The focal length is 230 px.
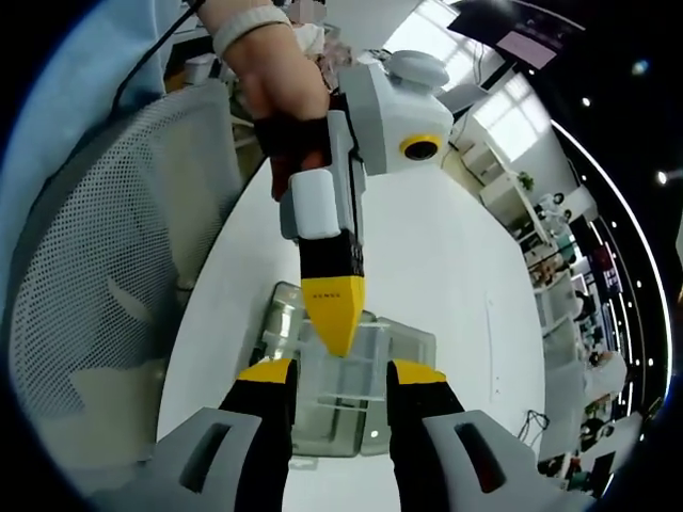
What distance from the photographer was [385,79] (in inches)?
3.73

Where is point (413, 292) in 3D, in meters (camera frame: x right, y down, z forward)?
(0.117, 0.052, 0.357)

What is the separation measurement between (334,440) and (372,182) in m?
0.44

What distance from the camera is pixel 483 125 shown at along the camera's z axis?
3.26m

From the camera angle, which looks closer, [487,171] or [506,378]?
[506,378]

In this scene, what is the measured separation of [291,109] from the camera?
4.20 inches

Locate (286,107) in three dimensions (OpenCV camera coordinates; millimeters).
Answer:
(-32, -89, 106)

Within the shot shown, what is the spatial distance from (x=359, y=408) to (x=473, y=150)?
4854 mm

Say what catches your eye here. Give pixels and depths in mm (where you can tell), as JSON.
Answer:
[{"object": "mesh chair", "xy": [117, 234]}, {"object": "divider", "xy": [343, 369], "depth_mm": 239}]

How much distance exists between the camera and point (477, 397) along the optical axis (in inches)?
12.87

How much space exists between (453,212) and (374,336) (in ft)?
1.64

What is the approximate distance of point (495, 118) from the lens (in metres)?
3.06

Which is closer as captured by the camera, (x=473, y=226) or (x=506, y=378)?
(x=506, y=378)

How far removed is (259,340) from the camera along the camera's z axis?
17.7 centimetres

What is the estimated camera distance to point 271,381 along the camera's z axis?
7.9cm

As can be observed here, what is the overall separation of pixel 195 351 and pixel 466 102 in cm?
89.2

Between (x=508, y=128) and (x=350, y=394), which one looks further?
(x=508, y=128)

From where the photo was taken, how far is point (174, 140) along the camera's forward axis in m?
0.15
